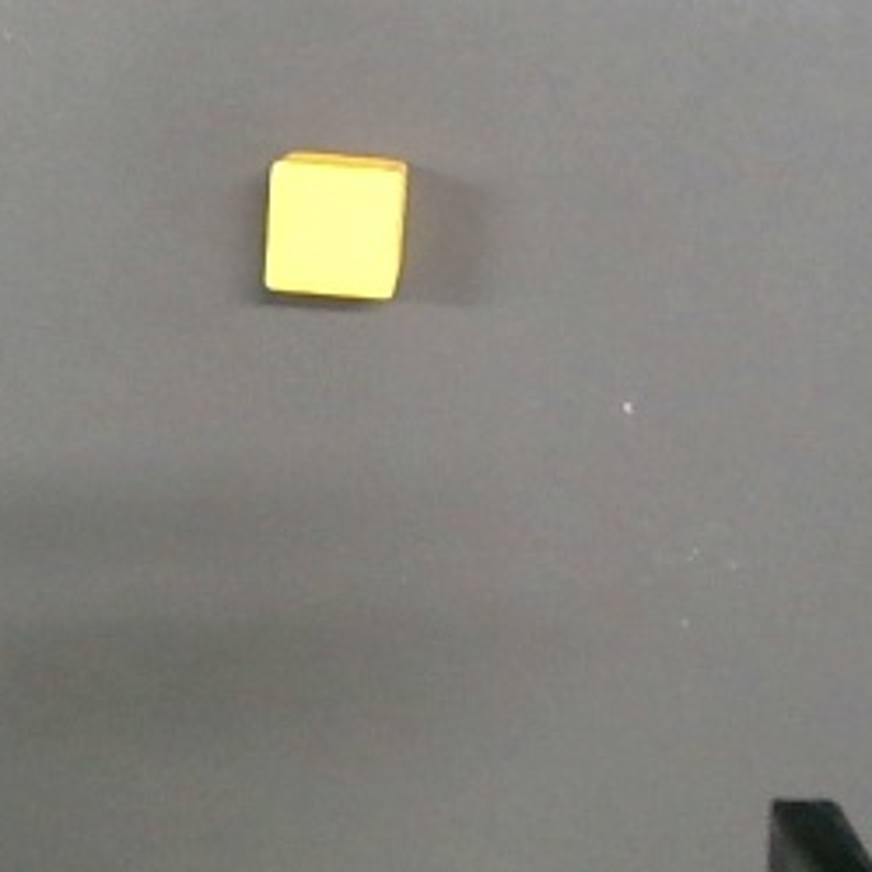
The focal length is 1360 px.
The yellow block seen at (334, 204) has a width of 5.2 cm.
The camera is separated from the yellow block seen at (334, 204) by 52.8 cm.
